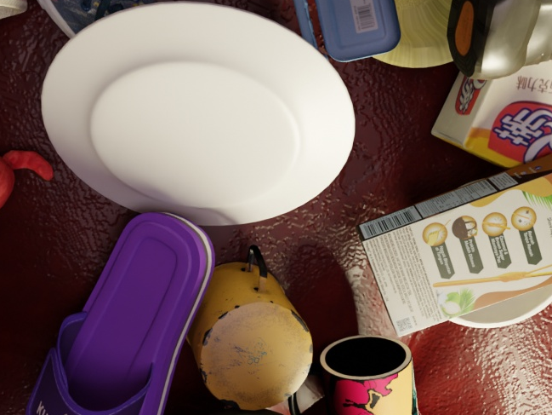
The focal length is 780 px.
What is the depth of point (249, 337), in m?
0.627
